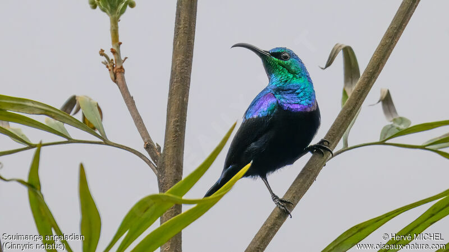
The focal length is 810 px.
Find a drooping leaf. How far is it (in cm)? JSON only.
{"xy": [347, 78], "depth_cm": 56.6}
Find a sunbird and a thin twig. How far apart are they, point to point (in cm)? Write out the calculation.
Sunbird: at (275, 122), depth ≈ 56.6 cm
Thin twig: at (126, 91), depth ≈ 48.8 cm
Offset across the image ≈ 9.6 cm
Depth offset = 56.6 - 48.8 = 7.8 cm
Total distance = sqrt(offset across the image^2 + depth offset^2) = sqrt(9.6^2 + 7.8^2) = 12.4 cm
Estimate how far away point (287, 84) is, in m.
0.59
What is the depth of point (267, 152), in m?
0.57
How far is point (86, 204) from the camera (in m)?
0.38
